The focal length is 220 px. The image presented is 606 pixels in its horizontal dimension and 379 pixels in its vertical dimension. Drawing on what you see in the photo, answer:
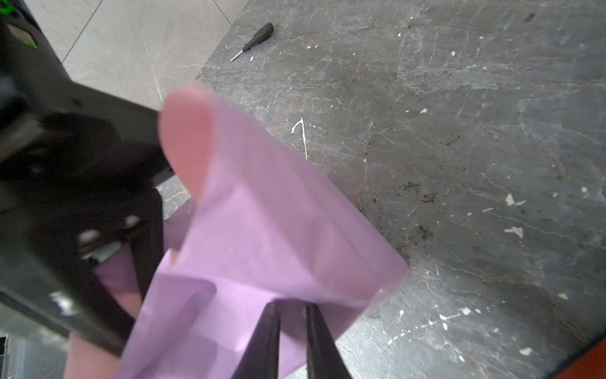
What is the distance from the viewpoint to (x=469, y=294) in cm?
18.4

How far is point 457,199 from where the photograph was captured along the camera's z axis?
0.679 ft

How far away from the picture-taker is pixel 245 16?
0.480 metres

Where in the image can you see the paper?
[279, 231]

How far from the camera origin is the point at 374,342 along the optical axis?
0.201 metres

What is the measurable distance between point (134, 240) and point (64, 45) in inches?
22.03

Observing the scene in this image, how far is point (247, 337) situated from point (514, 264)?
209 millimetres

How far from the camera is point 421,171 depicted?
0.227 m

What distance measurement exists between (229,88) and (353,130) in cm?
28.2

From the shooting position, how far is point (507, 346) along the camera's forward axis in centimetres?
16.7

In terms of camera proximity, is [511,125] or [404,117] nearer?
[511,125]

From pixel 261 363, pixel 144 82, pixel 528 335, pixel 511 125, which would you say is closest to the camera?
pixel 261 363

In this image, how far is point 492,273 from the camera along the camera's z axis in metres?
0.182

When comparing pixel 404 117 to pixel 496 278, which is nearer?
pixel 496 278

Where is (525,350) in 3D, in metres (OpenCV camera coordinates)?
(0.160, 0.108, 0.163)

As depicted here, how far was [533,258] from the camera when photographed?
6.89 inches

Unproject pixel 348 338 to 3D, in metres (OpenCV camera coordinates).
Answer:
(0.043, 0.135, 0.210)

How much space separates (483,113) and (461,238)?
0.384 ft
